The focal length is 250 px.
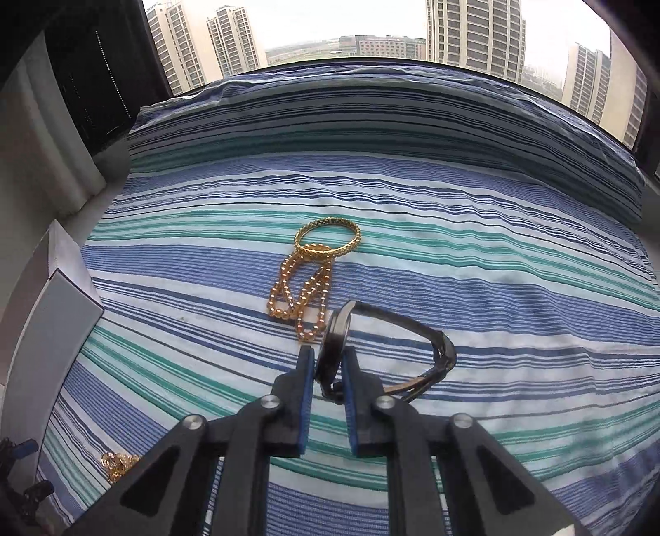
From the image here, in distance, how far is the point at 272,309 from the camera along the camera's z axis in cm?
21.7

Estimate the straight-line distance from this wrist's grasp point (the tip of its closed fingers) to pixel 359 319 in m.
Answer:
0.08

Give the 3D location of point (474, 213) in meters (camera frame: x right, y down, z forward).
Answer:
(0.174, -0.084, 0.254)

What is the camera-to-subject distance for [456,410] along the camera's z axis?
0.505 feet

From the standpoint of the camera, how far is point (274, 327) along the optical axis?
8.35 inches

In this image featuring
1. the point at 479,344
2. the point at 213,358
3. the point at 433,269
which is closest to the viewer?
the point at 479,344

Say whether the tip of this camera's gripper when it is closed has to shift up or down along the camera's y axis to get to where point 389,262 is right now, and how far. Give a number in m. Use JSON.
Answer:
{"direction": "up", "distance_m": 0.057}

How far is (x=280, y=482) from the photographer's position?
0.14 metres

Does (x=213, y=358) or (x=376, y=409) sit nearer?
(x=376, y=409)

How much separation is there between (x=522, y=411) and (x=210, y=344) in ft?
0.91

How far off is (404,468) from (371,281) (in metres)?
0.18

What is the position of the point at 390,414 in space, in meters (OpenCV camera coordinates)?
(0.019, 0.039, 0.068)

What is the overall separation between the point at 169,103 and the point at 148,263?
0.42 meters

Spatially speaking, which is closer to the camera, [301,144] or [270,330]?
[270,330]

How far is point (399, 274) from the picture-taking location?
8.83 inches

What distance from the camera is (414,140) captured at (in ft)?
1.05

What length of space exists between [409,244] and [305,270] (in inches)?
4.18

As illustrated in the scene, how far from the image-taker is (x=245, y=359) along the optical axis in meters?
0.20

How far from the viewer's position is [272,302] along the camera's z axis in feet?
0.72

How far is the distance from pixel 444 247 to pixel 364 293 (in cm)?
9.8

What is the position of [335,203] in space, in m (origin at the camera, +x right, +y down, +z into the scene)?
(0.010, -0.094, 0.285)

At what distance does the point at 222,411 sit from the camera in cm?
17.6

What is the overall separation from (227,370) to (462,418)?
186mm

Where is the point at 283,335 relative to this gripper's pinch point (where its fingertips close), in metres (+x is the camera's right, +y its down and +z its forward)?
(-0.038, 0.006, 0.078)

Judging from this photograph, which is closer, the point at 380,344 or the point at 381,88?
the point at 380,344

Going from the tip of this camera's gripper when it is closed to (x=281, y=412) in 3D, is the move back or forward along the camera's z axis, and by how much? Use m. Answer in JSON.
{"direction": "back", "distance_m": 0.059}

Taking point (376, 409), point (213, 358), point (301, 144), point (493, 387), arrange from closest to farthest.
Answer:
point (376, 409) < point (493, 387) < point (213, 358) < point (301, 144)
